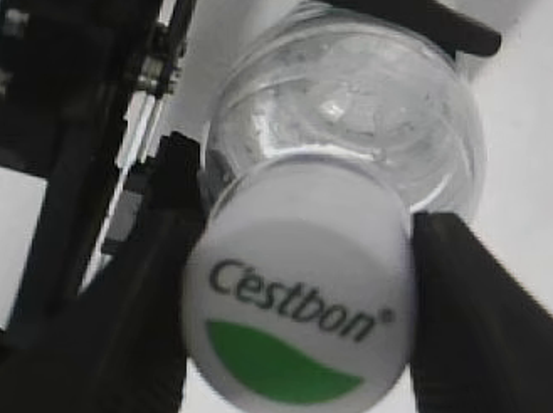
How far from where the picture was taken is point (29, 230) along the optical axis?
326 millimetres

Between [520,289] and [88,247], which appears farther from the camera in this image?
[88,247]

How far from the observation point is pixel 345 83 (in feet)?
0.516

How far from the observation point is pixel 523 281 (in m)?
0.291

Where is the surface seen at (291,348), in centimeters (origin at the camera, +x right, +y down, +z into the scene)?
(0.2, 1.8, 10.8)

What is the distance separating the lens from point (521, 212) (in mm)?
282

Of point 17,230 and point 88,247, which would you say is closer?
point 88,247

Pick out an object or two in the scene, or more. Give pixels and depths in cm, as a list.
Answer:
- cap (298,311): 10.7 cm

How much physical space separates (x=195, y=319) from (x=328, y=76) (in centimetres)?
6.6

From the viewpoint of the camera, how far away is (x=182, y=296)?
0.111m

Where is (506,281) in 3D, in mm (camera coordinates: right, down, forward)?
(27, 9, 97)

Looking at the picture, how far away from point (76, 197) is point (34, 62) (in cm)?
3.6

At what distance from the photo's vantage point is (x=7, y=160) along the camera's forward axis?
0.178 meters

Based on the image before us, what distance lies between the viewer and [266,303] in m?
0.107

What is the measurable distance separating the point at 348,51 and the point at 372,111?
14mm

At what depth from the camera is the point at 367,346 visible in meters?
0.107

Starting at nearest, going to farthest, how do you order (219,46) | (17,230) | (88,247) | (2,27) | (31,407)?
(31,407)
(2,27)
(88,247)
(219,46)
(17,230)
